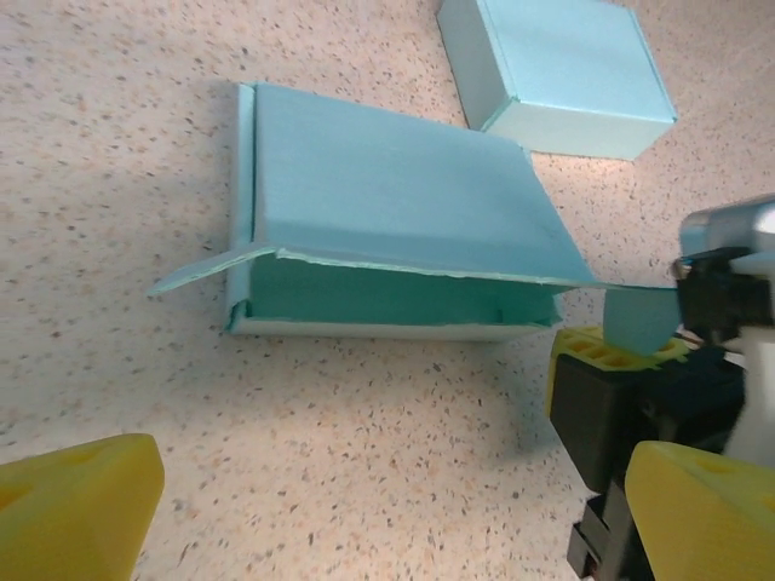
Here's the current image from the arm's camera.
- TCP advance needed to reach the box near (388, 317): 13 cm
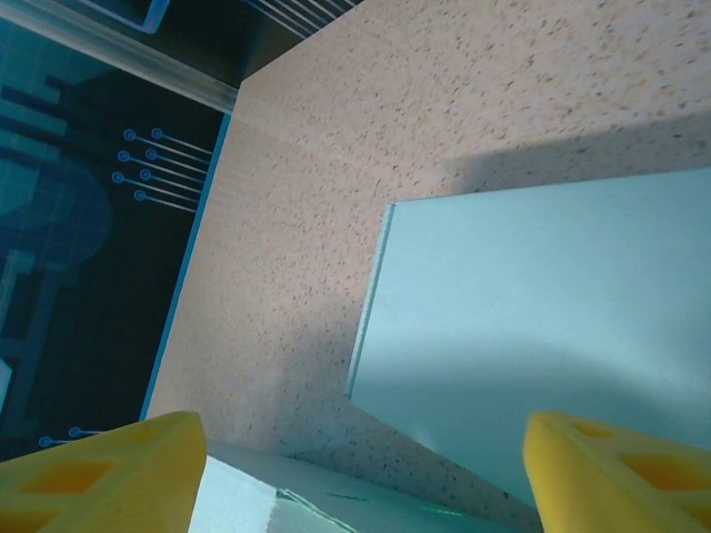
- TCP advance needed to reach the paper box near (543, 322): 5 cm
